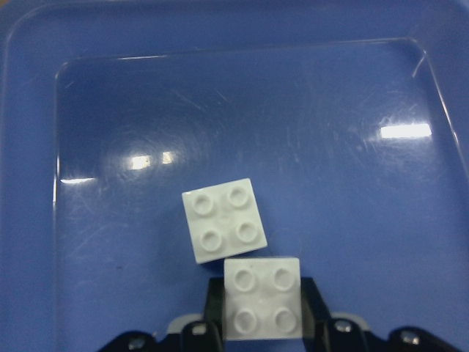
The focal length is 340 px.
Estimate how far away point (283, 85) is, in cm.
19.5
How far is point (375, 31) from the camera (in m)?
0.206
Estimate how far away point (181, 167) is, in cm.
17.7
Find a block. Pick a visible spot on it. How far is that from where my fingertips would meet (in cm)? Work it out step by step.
Where the fingertips would meet: at (261, 298), depth ≈ 16.0 cm
Block: at (222, 213), depth ≈ 15.2 cm
Forward = object depth - fingertip depth = 15.2 - 16.0 = -0.8 cm
Right of the fingertips ≈ -1.8 cm
Down from the fingertips ≈ -4.1 cm
Total distance = √(forward² + right² + down²) = √((-0.8)² + (-1.8)² + (-4.1)²) = 4.5 cm
